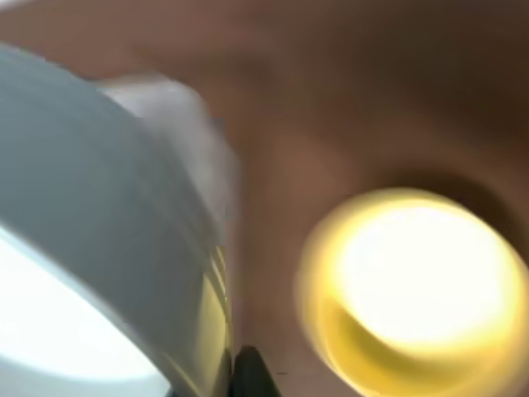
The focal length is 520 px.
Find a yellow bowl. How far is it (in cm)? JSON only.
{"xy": [438, 356], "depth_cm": 32.3}
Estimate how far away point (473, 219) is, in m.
0.335
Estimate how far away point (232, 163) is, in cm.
41.7
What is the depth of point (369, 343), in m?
0.339
